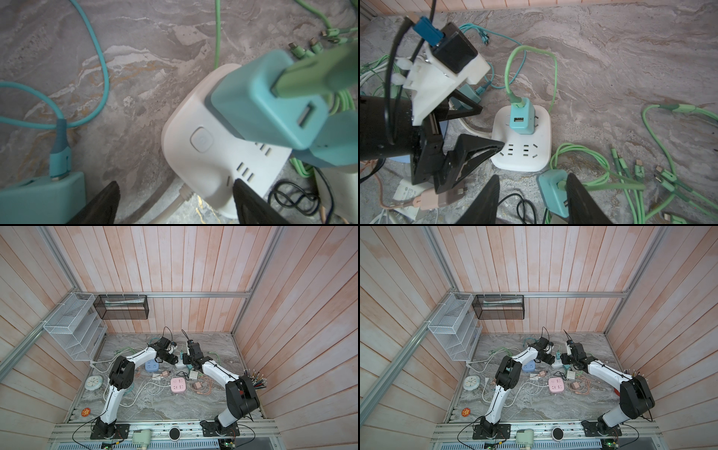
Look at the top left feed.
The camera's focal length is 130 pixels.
Determine the lateral and vertical displacement of the end effector required to align it with the teal plug near [267, 108] in the gripper's own frame.
A. left by 3.8 cm, up by 6.7 cm
B. right by 3.8 cm, down by 6.7 cm
C. left by 3.8 cm, down by 6.7 cm
D. right by 3.8 cm, up by 6.7 cm
Answer: D. right by 3.8 cm, up by 6.7 cm
Does the end effector need a leftward or rightward shift to align with the white socket near [203, 155]?
A. right
B. left
Answer: A. right
What is the depth gap between the gripper fingertips and the white socket near [203, 155], along the approach direction only?
Answer: 0.9 cm
